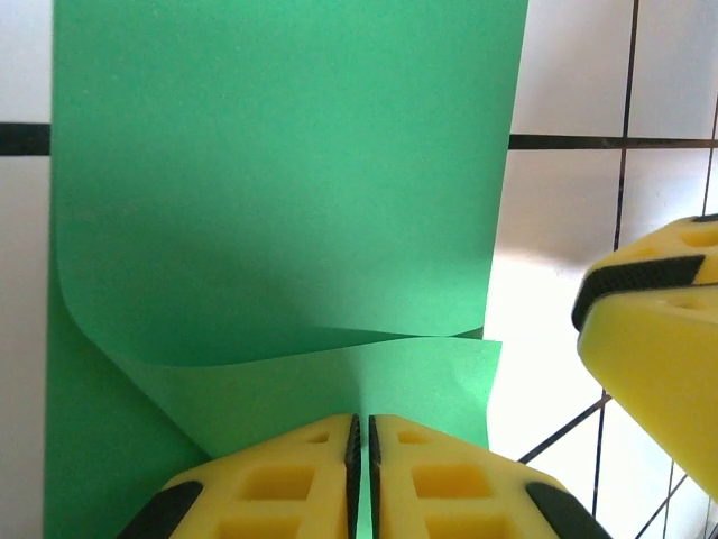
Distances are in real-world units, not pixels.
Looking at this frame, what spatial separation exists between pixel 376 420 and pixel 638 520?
22.7 centimetres

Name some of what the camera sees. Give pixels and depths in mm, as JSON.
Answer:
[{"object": "paper", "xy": [281, 168], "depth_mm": 76}]

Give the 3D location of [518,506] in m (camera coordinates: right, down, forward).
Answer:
(0.022, 0.031, 0.059)

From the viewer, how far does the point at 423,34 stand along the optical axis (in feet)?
0.30

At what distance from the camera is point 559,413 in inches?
6.12

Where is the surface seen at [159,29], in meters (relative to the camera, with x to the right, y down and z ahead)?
(-0.028, -0.034, 0.062)

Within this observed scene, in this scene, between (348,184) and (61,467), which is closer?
(61,467)

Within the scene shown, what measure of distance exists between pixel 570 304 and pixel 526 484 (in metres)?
0.10

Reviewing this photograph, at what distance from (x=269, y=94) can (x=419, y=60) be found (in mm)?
36

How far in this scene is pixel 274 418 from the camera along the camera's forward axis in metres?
0.08

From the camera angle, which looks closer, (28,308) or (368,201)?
(28,308)

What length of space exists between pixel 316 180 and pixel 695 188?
21.3 centimetres

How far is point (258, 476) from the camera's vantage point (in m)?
0.07

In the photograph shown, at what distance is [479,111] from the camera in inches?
4.16

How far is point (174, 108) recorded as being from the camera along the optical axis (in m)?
0.06

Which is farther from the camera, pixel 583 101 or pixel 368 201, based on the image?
pixel 583 101

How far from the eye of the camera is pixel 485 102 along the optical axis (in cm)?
10.7

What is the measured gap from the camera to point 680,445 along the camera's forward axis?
74 mm
